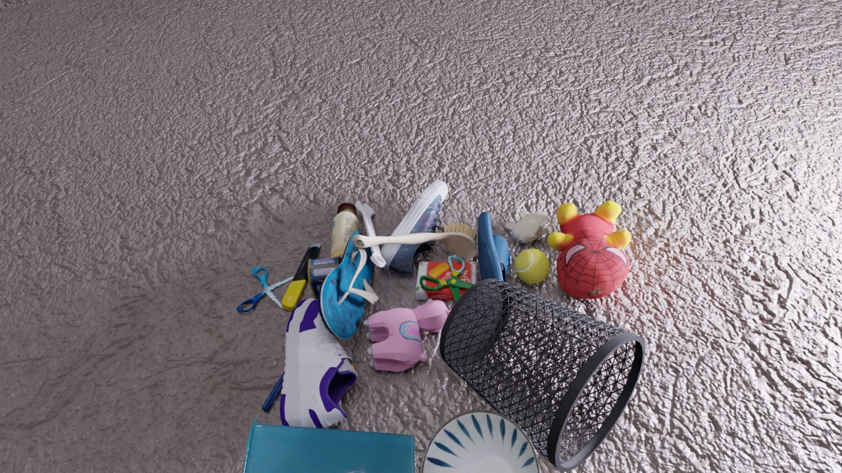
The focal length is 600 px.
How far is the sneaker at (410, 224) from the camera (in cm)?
122.2
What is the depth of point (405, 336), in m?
1.02
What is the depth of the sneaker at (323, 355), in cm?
99.9
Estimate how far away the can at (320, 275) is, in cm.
113.2
